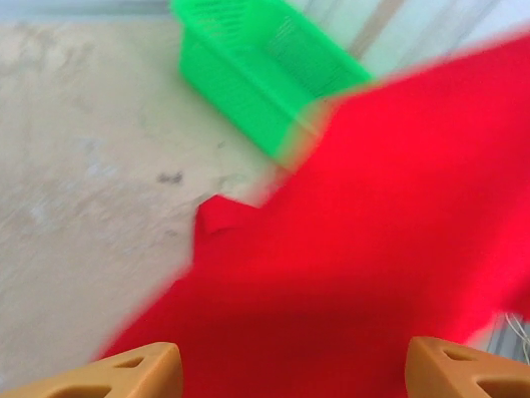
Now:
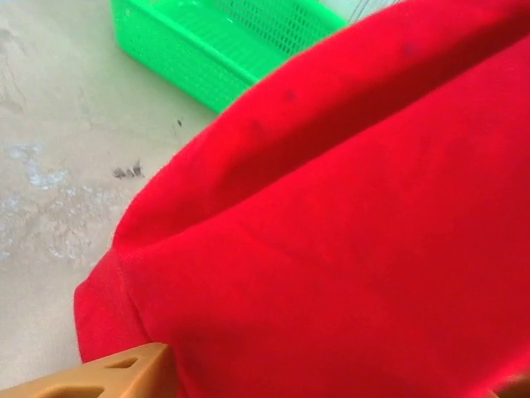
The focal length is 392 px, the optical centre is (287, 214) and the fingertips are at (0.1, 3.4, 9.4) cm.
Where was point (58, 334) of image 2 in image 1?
[89, 305]
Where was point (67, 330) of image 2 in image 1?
[97, 302]
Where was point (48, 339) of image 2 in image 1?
[80, 307]
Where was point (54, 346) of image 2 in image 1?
[84, 314]
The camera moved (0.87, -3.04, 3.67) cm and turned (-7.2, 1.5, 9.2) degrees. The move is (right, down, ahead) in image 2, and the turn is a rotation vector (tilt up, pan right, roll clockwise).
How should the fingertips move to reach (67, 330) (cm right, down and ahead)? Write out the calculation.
Match in image 1: (97, 302)
Lens distortion: small
Without the rotation = (97, 302) rotated by (7.2, -1.5, -9.2) degrees = (102, 282)
Shift in y = 282 − 330 = -48 px
Pixels from centre = 282 − 214 = 68 px
Depth = (focal length × move down − pixels from centre × move ahead) / shift = (392 × (-3.04) − 68 × 3.67) / (-48) = (-1191.68 − 249.56) / (-48) = -1441.24 / (-48) = 30.0 cm
Right of the camera ≈ -17.0 cm
Down from the camera ≈ 9.0 cm
From the fingertips = (right, down, depth) − fingertips = (-17.0, 9.0, 30.0) − (0.1, 3.4, 9.4) = (-17.1, 5.6, 20.6) cm
If I closed now, would that point be between the fingertips? no
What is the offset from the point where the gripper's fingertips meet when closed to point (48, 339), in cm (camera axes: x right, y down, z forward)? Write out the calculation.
Match in image 1: (80, 307)
Lens distortion: small
Without the rotation = (80, 307) rotated by (7.2, -1.5, -9.2) degrees = (86, 289)
Shift in y = 289 − 339 = -50 px
Pixels from centre = 289 − 214 = 75 px
Depth = (focal length × move down − pixels from centre × move ahead) / shift = (392 × (-3.04) − 75 × 3.67) / (-50) = (-1191.68 − 275.25) / (-50) = -1466.93 / (-50) = 29.3 cm
Right of the camera ≈ -18.2 cm
Down from the camera ≈ 9.5 cm
From the fingertips = (right, down, depth) − fingertips = (-18.2, 9.5, 29.3) − (0.1, 3.4, 9.4) = (-18.3, 6.1, 19.9) cm
If I closed now, would that point be between the fingertips? no
